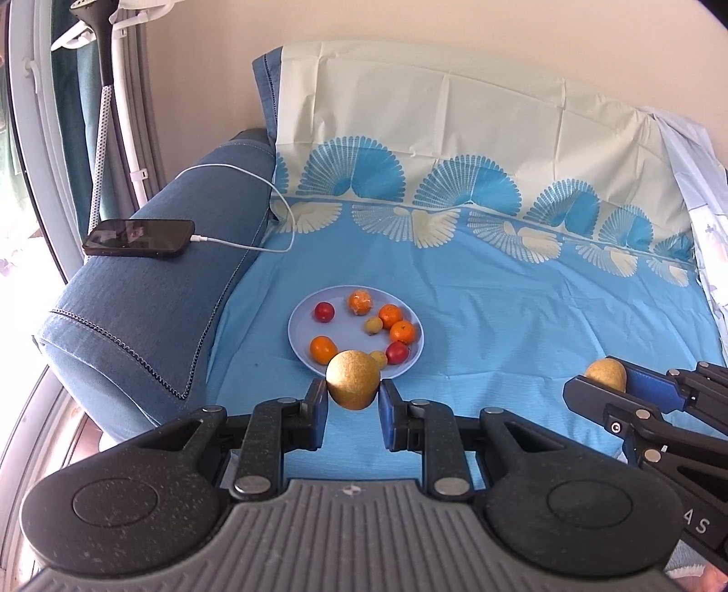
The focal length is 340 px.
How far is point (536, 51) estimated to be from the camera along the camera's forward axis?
0.62 m

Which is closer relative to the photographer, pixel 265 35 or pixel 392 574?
pixel 392 574

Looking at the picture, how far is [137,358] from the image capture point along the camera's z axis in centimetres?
29.5

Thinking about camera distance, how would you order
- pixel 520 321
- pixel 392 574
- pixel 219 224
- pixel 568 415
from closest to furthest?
pixel 392 574, pixel 568 415, pixel 219 224, pixel 520 321

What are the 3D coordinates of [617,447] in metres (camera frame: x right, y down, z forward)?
(0.388, 0.211, 0.355)

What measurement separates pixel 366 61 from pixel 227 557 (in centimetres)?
84.8

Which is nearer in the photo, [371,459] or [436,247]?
[371,459]

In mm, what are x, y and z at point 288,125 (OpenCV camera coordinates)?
(-156, -421, 704)

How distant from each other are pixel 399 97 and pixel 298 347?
0.61m

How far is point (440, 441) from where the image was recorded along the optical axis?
0.08 m

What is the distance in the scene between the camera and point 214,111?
2.804 feet

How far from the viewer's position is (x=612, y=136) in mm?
652

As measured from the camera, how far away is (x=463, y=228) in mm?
752

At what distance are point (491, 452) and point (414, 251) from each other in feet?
2.09

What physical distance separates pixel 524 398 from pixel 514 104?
26.97 inches

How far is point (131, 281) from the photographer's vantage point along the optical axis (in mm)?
338

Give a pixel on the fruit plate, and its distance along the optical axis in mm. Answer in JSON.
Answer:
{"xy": [300, 337], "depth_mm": 490}

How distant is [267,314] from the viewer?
532 mm
